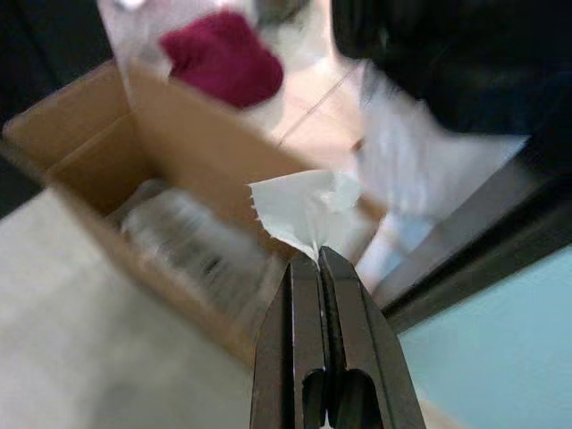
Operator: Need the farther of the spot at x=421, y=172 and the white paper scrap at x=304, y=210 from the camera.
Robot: That would be the spot at x=421, y=172.
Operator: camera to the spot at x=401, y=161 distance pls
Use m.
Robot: Approximately 0.698 meters.
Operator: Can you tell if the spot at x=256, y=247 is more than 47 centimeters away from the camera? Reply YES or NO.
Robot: YES.
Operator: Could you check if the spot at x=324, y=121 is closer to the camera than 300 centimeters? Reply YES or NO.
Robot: YES.
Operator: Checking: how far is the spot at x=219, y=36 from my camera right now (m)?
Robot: 0.932 meters or so.
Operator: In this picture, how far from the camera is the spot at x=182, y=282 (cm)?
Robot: Its depth is about 59.5 centimeters.
